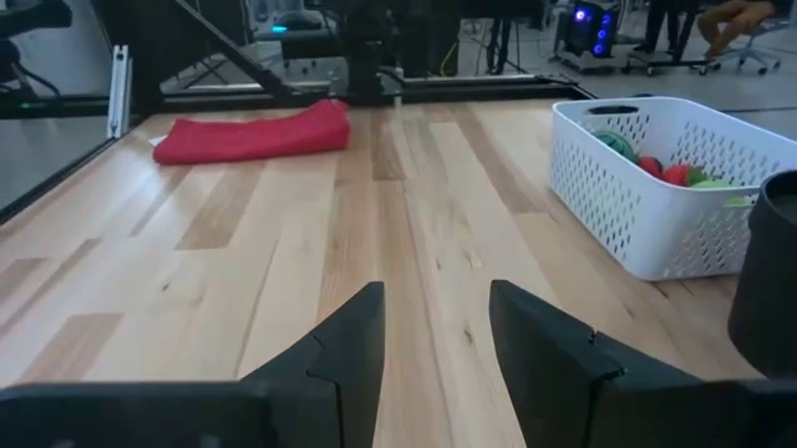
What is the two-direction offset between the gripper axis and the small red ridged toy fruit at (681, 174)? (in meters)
Right 0.259 meters, down 0.033 meters.

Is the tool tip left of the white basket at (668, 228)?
Yes.

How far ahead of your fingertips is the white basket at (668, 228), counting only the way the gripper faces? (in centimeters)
17.0 centimeters.

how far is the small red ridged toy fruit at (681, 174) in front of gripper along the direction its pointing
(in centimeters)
28.3 centimeters.

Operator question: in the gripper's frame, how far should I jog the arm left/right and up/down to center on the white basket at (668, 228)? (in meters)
Right 0.178 meters, down 0.045 meters.

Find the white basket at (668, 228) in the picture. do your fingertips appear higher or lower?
Lower.

